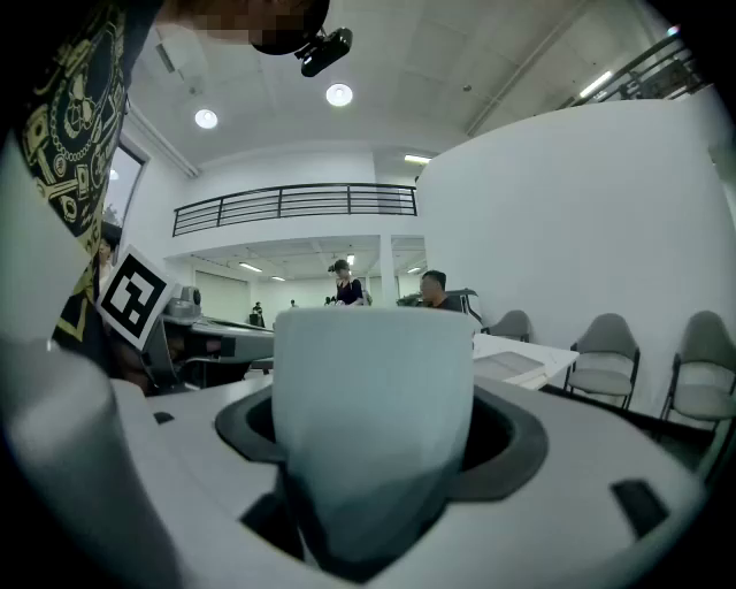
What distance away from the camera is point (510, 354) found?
0.607 m

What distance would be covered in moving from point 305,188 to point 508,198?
3879mm

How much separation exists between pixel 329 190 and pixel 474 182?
9.853ft

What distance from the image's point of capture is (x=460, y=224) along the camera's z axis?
237.7 cm

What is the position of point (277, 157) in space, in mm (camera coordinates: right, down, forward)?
(-2446, -3481, 3514)

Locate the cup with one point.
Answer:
(374, 403)

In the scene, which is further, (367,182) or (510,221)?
(367,182)

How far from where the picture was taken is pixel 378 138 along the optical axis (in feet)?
11.784

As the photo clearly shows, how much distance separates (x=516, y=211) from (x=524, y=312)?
3.462 ft

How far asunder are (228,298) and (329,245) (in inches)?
188.37

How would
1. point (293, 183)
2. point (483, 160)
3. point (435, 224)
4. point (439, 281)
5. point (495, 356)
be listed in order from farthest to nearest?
point (293, 183), point (435, 224), point (483, 160), point (439, 281), point (495, 356)

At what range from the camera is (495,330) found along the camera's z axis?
1.663m

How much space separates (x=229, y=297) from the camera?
18.386 feet

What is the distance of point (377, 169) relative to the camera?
4.544 m

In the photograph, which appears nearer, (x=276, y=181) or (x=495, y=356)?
(x=495, y=356)

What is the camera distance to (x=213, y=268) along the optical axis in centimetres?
460.9

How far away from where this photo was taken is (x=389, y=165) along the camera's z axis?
4.621m

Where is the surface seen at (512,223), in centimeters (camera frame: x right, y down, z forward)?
(150.9, -72.2, 149.6)
